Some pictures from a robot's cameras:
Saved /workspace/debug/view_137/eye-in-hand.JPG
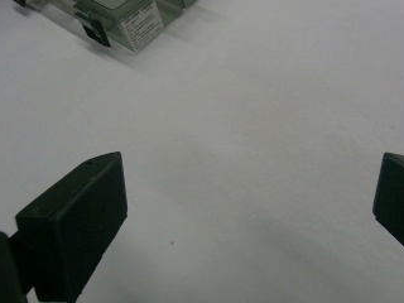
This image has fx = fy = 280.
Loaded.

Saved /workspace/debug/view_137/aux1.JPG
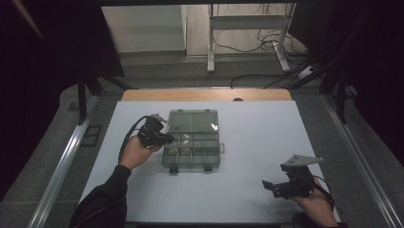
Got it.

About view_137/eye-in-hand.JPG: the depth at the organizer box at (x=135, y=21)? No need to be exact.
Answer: about 21 cm
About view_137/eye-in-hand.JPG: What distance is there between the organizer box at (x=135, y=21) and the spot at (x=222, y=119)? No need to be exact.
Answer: about 10 cm
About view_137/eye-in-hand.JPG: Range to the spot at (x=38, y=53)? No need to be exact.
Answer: about 26 cm
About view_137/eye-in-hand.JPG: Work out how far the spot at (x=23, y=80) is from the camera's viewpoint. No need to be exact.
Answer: about 25 cm
